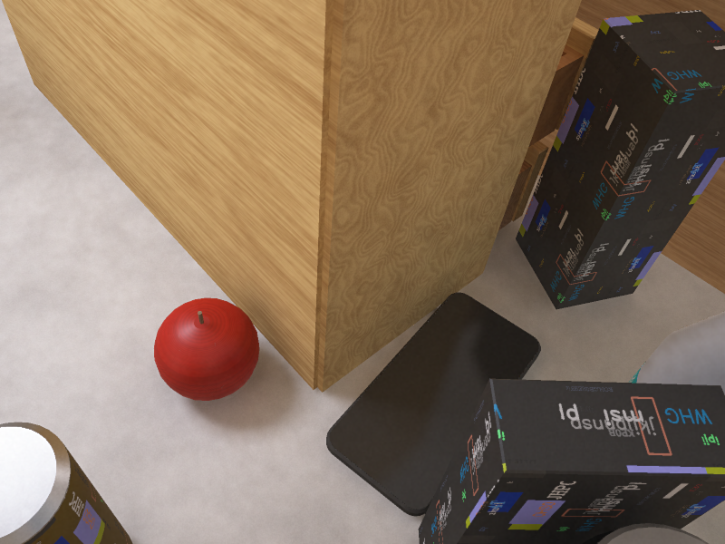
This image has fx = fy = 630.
Question: Quick one: depth of pixel [46, 19], in centimeters?
Answer: 46.7

Question: How far away does pixel [548, 142] sit from the point where this was shot, in centimeters?
Answer: 96.2

Question: If I'm looking through this camera, how far away is pixel [614, 132], in centimeters?
Answer: 38.0

Question: The phone at [429, 400] and pixel [227, 178]: which is further from the camera?
Answer: phone at [429, 400]

Question: More than 70 centimeters between the camera and the box at [628, 155]? True or false?
Answer: false

Question: the depth at pixel [152, 155], in centimeters?
Answer: 43.6

Question: Would you say pixel [208, 48] or pixel [255, 353] is farther from the camera?
Answer: pixel [255, 353]

